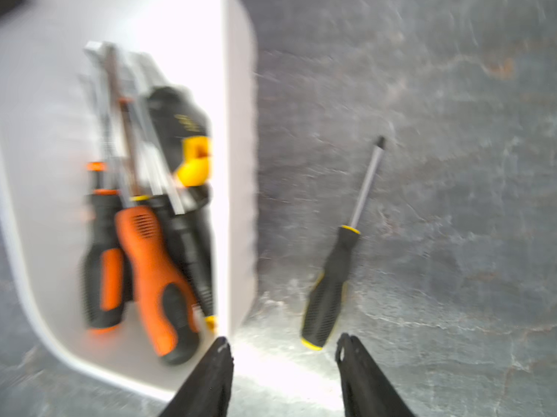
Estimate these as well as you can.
- jaw tips to the storage box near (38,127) forward along the approach axis: 11.9 cm
- Wrist image vertical direction from the tool axis for the storage box: up
- TCP to the screwdriver near (330,287) along tool axis: 7.1 cm
- required lateral move for the screwdriver near (330,287): right
- the storage box left/right of gripper: left
